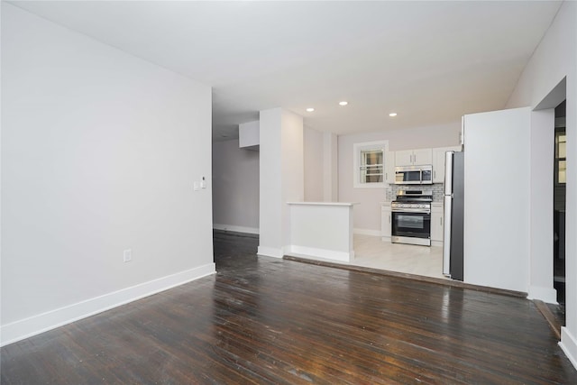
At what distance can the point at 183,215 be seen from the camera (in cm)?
343

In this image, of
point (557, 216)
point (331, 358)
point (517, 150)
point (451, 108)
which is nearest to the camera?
point (331, 358)

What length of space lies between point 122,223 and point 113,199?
0.26 meters

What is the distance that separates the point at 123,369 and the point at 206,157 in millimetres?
2571

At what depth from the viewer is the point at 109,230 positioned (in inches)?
106

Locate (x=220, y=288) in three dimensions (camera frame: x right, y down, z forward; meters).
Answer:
(-0.80, 1.13, 3.19)

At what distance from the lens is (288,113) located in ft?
15.9

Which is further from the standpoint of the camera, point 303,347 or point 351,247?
point 351,247

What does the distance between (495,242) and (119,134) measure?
13.8 ft

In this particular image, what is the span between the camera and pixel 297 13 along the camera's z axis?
2211 millimetres

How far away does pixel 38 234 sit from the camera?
2227mm

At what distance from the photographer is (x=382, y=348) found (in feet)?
6.42

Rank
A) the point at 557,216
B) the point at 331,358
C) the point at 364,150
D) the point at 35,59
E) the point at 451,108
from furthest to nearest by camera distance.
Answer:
the point at 364,150, the point at 451,108, the point at 557,216, the point at 35,59, the point at 331,358

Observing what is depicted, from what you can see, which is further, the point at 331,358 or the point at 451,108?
the point at 451,108

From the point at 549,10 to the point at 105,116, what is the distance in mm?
3953

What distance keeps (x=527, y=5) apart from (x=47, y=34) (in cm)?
388

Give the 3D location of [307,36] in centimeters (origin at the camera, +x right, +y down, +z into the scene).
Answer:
(18, -145, 253)

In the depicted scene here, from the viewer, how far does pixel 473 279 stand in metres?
3.21

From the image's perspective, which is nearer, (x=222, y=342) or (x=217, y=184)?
(x=222, y=342)

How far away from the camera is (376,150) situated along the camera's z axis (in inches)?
271

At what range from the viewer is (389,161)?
6.25 metres

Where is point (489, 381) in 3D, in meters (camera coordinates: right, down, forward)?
(1.20, 1.12, 1.62)

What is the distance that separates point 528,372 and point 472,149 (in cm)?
228
